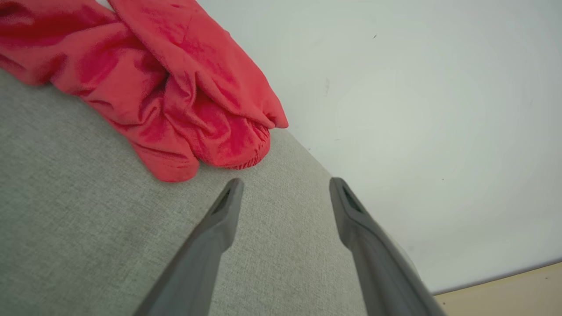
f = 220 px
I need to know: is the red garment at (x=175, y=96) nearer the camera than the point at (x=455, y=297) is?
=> yes
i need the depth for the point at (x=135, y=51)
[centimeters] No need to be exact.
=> Roughly 14 centimeters from the viewpoint.
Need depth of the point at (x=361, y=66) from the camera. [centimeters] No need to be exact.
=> Somewhere near 57 centimeters.
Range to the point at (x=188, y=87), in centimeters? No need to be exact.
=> Looks like 14 centimeters.
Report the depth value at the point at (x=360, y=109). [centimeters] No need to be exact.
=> Roughly 64 centimeters.
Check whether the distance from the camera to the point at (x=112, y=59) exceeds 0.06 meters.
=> yes
